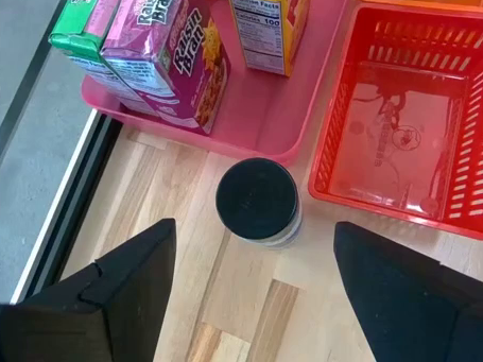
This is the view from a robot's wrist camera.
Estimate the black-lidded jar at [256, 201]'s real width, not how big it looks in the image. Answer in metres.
0.044 m
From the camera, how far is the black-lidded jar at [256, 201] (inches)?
7.2 in
